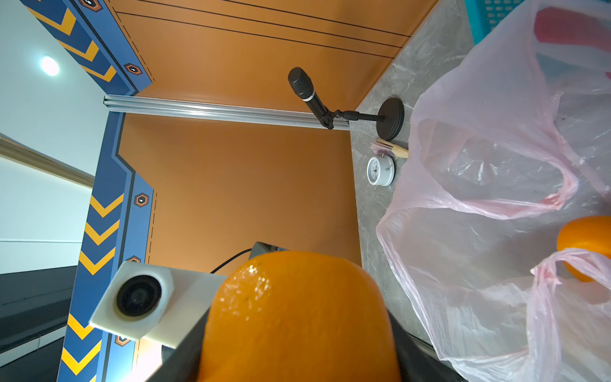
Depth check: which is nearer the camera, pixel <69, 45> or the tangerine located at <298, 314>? The tangerine located at <298, 314>
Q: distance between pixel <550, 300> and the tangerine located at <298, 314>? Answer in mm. Approx. 306 millimetres
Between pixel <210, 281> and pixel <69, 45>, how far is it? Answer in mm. Approx. 835 millimetres
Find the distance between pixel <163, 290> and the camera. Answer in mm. Approx. 129 millimetres
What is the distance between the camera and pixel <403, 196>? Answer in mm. Approx. 266 millimetres
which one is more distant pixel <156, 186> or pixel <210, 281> Pixel <156, 186>
